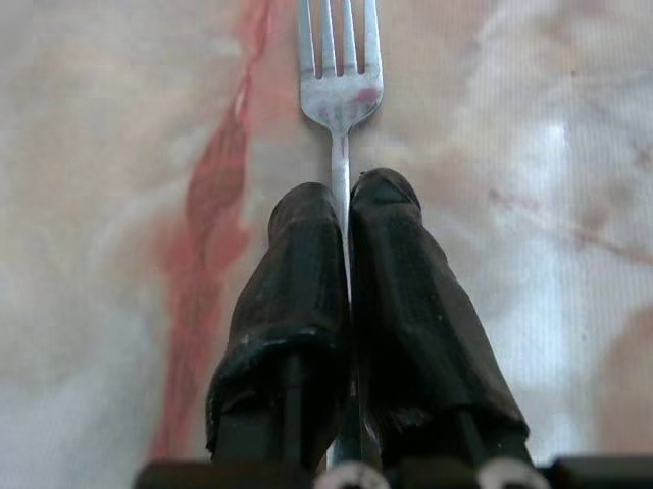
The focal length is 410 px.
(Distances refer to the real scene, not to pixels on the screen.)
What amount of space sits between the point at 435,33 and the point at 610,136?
0.058m

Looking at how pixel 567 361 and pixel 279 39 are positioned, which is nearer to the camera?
pixel 567 361

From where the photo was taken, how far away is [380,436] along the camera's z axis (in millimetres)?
67

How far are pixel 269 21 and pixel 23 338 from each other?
11.6cm

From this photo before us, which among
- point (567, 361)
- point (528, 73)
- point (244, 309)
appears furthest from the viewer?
point (528, 73)

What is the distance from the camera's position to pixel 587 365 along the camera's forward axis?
3.53 inches

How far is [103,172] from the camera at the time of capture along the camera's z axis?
12.0cm

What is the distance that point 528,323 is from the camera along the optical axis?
9.4 centimetres

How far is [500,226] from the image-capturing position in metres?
0.104

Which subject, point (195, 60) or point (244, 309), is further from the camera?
point (195, 60)

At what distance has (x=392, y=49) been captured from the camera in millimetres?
121

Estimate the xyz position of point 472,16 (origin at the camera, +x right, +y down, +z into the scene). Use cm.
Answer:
(4.5, -6.9, 12.1)

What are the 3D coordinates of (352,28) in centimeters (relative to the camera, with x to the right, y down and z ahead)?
(0.8, -6.6, 12.1)

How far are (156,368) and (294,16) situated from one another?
11.2cm

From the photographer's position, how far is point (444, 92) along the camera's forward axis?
0.118 meters

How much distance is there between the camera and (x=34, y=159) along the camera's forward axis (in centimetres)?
12.1

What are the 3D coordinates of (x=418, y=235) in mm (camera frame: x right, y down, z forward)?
(17, -1, 73)

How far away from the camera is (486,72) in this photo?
11.8 centimetres

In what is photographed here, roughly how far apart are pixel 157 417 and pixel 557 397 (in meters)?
0.092

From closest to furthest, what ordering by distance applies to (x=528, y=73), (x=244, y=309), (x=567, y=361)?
1. (x=244, y=309)
2. (x=567, y=361)
3. (x=528, y=73)

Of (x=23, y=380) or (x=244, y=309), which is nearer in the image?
(x=244, y=309)

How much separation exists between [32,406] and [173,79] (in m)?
0.101

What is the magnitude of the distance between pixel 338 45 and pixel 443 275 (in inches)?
3.43
